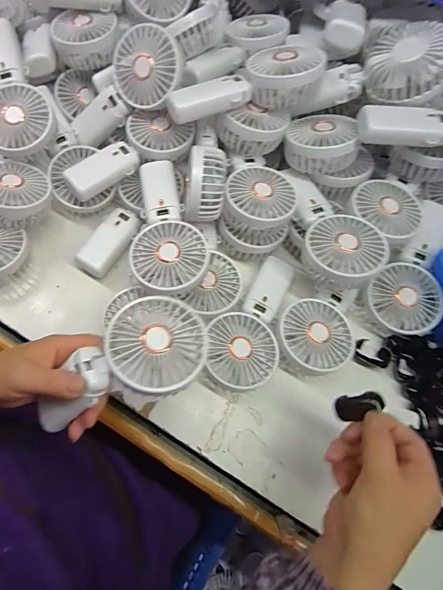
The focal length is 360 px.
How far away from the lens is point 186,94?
401 mm

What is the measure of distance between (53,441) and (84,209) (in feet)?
1.011

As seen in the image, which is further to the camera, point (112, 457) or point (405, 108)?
point (112, 457)

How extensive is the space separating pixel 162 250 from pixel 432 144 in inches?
12.52

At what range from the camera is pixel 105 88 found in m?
0.440

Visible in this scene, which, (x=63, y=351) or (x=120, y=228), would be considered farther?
(x=120, y=228)

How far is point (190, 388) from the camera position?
416mm

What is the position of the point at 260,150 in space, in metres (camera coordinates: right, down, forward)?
(0.045, -0.186, 0.460)

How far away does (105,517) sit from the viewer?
1.450 feet

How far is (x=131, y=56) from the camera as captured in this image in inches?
16.23

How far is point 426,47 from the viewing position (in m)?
0.402

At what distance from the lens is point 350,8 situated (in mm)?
464

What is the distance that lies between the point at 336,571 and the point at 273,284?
279mm

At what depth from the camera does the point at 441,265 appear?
465mm

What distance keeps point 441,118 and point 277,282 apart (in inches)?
9.77

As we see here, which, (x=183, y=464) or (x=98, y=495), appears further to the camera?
(x=98, y=495)

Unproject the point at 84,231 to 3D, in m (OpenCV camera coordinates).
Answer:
(-0.192, -0.090, 0.470)

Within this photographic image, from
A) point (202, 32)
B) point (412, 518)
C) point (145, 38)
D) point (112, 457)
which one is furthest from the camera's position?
point (112, 457)

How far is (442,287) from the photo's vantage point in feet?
1.518

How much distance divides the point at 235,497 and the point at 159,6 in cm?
63.5

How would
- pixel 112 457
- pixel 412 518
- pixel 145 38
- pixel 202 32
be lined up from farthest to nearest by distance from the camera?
1. pixel 112 457
2. pixel 202 32
3. pixel 145 38
4. pixel 412 518

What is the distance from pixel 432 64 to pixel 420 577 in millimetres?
529

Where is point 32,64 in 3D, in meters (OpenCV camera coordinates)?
(-0.249, -0.303, 0.431)
